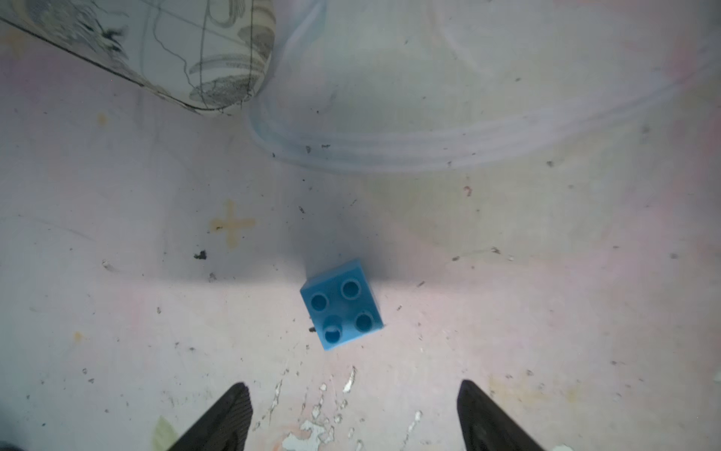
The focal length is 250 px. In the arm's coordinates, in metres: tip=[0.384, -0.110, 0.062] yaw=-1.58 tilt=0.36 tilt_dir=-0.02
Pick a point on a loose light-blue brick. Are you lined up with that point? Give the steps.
Loose light-blue brick: pixel (340, 305)
Where the gripper would land: (352, 343)
Offset right in the image ≈ -0.006 m
Offset up in the image ≈ 0.018 m
Image right, in the arm's axes = (cos(yaw), sin(yaw)) = (cos(-1.58), sin(-1.58)) = (-0.009, -1.000)
Image up, in the arm's axes = (-sin(yaw), cos(yaw)) = (1.000, -0.009)
Move = offset right · image right + offset up · image up = -0.006 · (-0.009, -1.000) + 0.018 · (1.000, -0.009) = (0.018, 0.006) m
New position = tip + move = (0.384, -0.110) + (0.018, 0.006) = (0.402, -0.104) m
Distance to move = √(0.018² + 0.006²) = 0.019 m
Lined up (within 0.02 m)? 0.019 < 0.02, so yes
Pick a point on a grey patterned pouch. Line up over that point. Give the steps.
Grey patterned pouch: pixel (175, 51)
Where the gripper would land: (352, 343)
Offset right in the image ≈ -0.068 m
Offset up in the image ≈ 0.117 m
Image right, in the arm's axes = (cos(yaw), sin(yaw)) = (cos(-1.58), sin(-1.58)) = (-0.009, -1.000)
Image up, in the arm's axes = (-sin(yaw), cos(yaw)) = (1.000, -0.009)
Move = offset right · image right + offset up · image up = -0.068 · (-0.009, -1.000) + 0.117 · (1.000, -0.009) = (0.118, 0.067) m
New position = tip + move = (0.384, -0.110) + (0.118, 0.067) = (0.502, -0.043) m
Distance to move = √(0.118² + 0.067²) = 0.136 m
Already lined up (within 0.02 m)? 0.136 ≥ 0.02, so no
